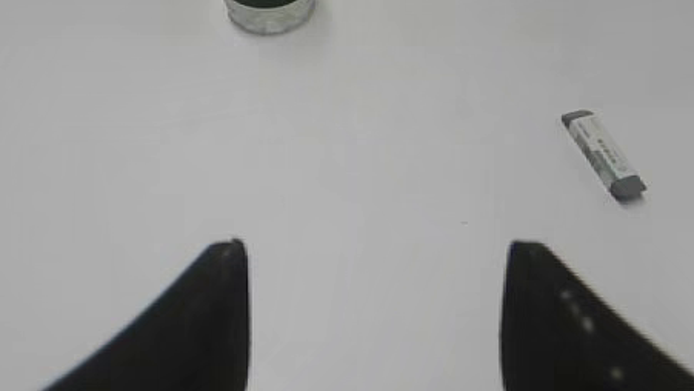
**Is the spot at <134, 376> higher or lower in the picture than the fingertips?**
Lower.

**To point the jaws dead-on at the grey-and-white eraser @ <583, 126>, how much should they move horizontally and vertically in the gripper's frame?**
Right: 0.126 m; down: 0.100 m.

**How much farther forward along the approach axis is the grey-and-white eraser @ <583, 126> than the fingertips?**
Approx. 0.299 m.

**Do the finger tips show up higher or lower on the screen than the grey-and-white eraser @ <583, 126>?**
Lower.

